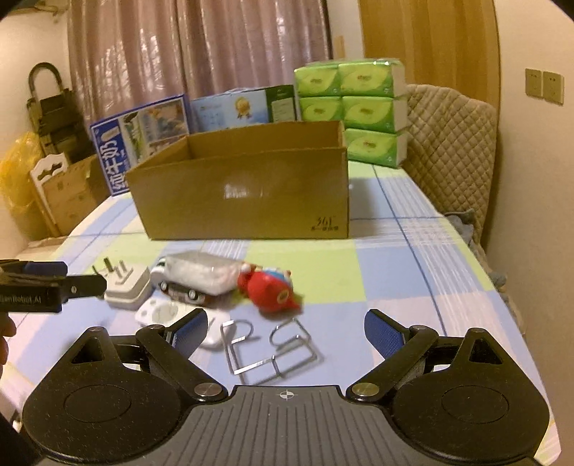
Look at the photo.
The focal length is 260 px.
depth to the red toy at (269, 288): 0.243 metres
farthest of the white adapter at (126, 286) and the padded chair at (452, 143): the padded chair
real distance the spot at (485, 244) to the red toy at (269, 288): 0.986 metres
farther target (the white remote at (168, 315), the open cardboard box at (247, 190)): the open cardboard box
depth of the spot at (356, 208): 0.430 metres
